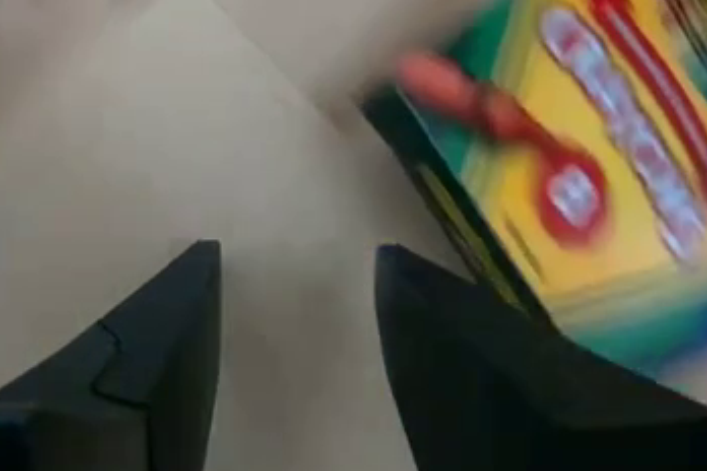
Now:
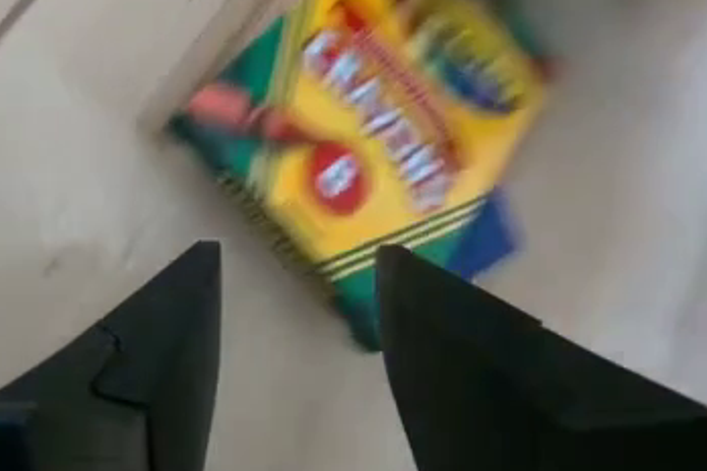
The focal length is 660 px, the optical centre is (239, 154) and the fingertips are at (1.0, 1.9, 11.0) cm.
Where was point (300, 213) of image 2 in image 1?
[518, 233]
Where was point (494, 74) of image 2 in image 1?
out of view
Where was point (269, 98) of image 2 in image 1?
[496, 77]
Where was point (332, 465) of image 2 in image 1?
out of view
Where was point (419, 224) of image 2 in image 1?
[664, 270]
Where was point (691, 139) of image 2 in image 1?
out of view
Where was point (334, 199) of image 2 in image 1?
[562, 223]
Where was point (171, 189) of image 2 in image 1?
[350, 182]
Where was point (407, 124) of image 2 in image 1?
[659, 139]
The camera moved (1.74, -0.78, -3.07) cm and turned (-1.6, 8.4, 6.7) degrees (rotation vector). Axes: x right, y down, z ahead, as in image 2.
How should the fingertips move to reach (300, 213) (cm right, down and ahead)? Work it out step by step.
In image 1: (518, 233)
Lens distortion: small
Without the rotation = (518, 233) rotated by (1.6, -8.4, -6.7) degrees = (415, 185)
Disparity in x = 415 - 300 = 115 px
Pixels from centre = 415 - 239 = 176 px
Depth = (focal length × move right - pixels from centre × move ahead) / disparity = (660 × 1.74 - 176 × (-3.07)) / 115 = (1148.4 - (-540.32)) / 115 = 1688.72 / 115 = 14.7 cm
Right of the camera = (x - centre x) × depth / focal length = (300 - 239) × 14.7 / 660 = 1.4 cm
Down from the camera = (y - centre y) × depth / focal length = (213 - 154) × 14.7 / 660 = 1.3 cm
From the fingertips = (right, down, depth) - fingertips = (1.4, 1.3, 14.7) - (1.0, 1.9, 11.0) = (0.4, -0.6, 3.7) cm
Is that point where the fingertips would close? no
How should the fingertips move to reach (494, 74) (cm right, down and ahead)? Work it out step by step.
In image 1: out of view, so can't triangulate
Estimated depth ≈ 19.2 cm
Right of the camera = (x - centre x) × depth / focal length = (494 - 239) × 19.2 / 660 = 7.4 cm
Down from the camera = (y - centre y) × depth / focal length = (74 - 154) × 19.2 / 660 = -2.3 cm
From the fingertips = (right, down, depth) - fingertips = (7.4, -2.3, 19.2) - (1.0, 1.9, 11.0) = (6.4, -4.2, 8.2) cm
Is that point where the fingertips would close? no
